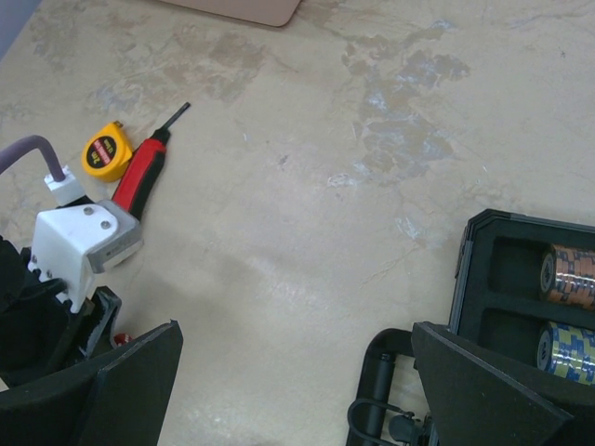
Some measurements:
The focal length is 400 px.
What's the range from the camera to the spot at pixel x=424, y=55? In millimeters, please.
397 mm

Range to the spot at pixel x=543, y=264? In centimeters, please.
27.9 cm

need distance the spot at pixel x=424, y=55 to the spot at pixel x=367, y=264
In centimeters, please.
21.6 cm

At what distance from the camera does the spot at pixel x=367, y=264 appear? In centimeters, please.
35.4 cm

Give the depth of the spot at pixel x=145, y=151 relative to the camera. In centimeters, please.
43.7 cm

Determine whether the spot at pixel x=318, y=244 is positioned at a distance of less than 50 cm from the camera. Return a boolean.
true

